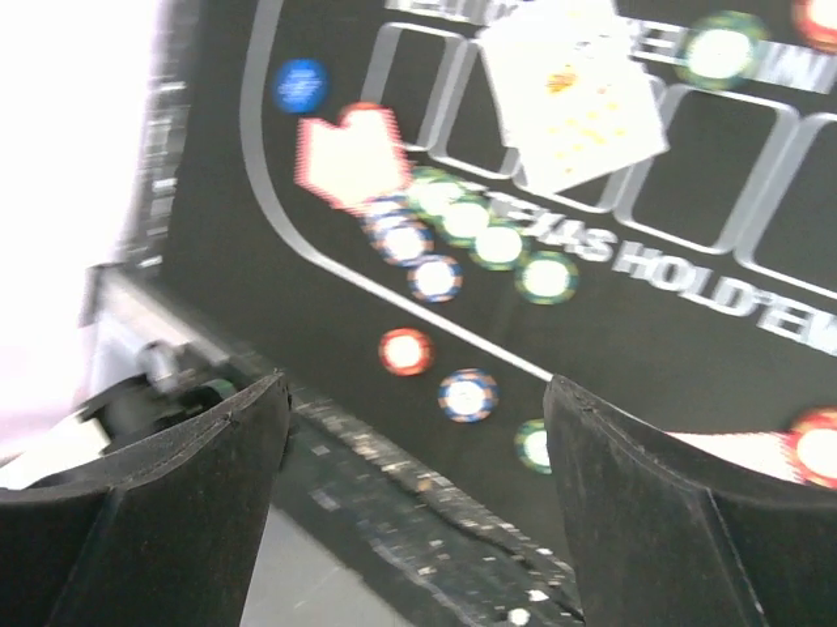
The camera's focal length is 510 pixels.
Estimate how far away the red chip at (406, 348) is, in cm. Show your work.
Real span ≈ 4.1 cm
Endpoints: (406, 328), (406, 375)
Span in pixels = 375 - 328 = 47 px
Depth = focal length * real span / span in pixels = 510 * 4.1 / 47 = 44.5 cm
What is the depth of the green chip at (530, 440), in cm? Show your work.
Real span ≈ 4.1 cm
Endpoints: (529, 420), (534, 471)
Span in pixels = sqrt((534 - 529)^2 + (471 - 420)^2) = 51 px
Depth = focal length * real span / span in pixels = 510 * 4.1 / 51 = 41.0 cm
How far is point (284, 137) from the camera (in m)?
0.51
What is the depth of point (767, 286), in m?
0.31
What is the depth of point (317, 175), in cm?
49.1
